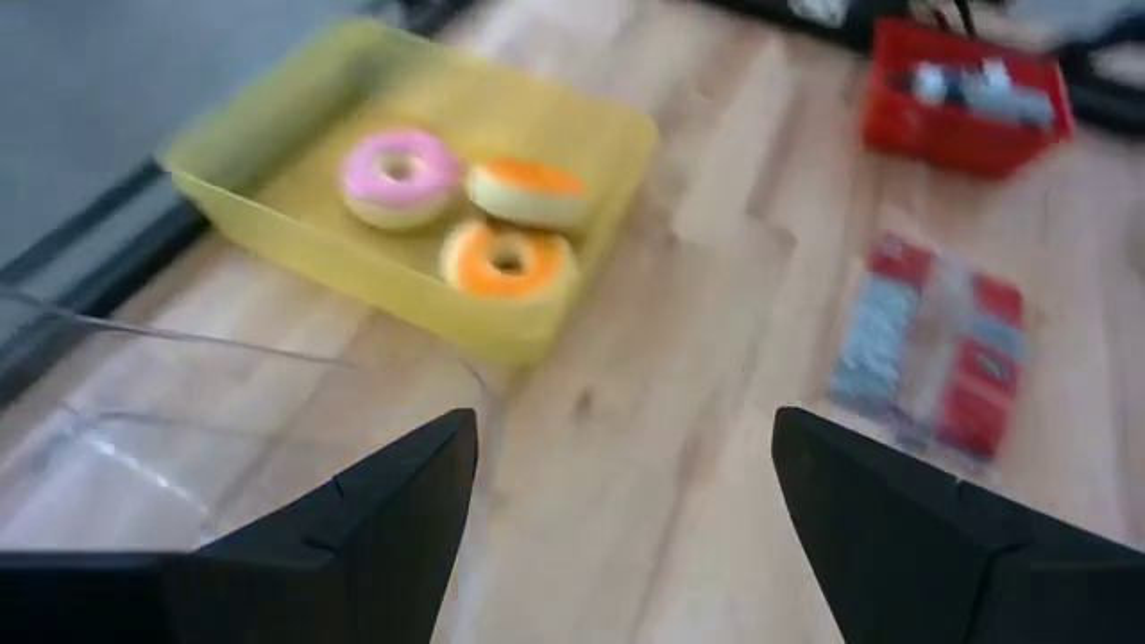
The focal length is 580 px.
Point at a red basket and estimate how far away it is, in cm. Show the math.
Location: (936, 133)
Edges: (870, 78), (1072, 132)
Size in pixels = √((1072 − 870)² + (132 − 78)²) = 209 px
Physical size ≈ 15.5 cm
Distance from the camera = focal length × physical size / size in pixels = 580 × 15.5 / 209 = 43.0 cm
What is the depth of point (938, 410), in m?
0.343
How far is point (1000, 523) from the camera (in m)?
0.063
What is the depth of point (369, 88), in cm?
45.6
